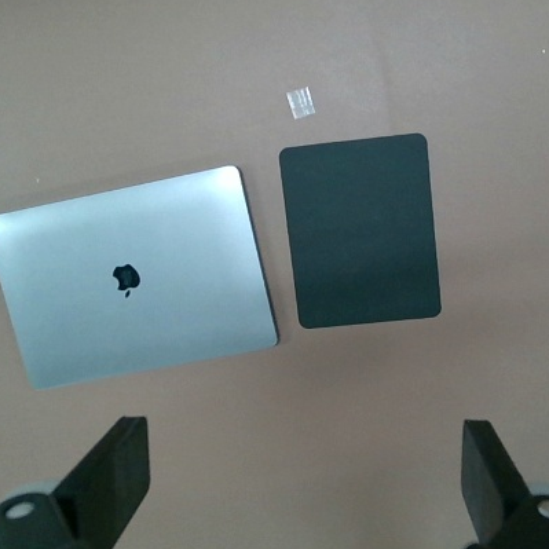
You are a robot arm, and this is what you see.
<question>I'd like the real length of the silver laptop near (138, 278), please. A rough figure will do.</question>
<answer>About 12 in.</answer>
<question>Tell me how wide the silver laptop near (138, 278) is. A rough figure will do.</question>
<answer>About 8 in.</answer>
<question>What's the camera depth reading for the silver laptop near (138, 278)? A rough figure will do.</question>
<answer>About 24 in.</answer>
